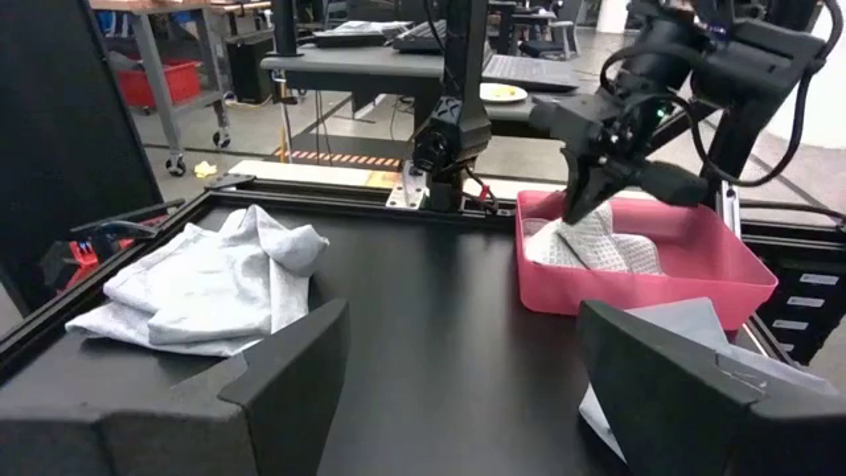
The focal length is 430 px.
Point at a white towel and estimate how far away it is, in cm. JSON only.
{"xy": [591, 226], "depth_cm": 48.5}
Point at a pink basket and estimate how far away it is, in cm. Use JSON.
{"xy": [740, 270], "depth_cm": 47.2}
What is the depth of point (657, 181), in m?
0.36
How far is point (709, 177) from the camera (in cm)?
55.9
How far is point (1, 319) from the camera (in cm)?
162.3
